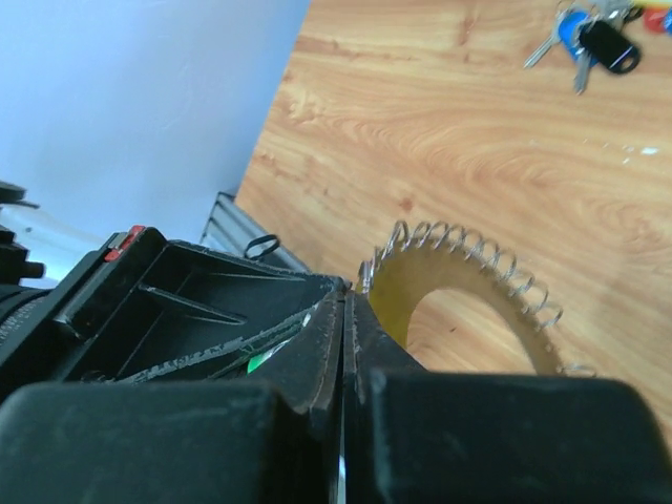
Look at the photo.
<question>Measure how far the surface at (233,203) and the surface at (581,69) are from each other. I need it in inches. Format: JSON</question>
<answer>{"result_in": 20.6}</answer>
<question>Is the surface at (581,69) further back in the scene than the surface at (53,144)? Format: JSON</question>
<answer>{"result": false}</answer>
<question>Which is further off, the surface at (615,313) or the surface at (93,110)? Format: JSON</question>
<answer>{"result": "surface at (93,110)"}</answer>
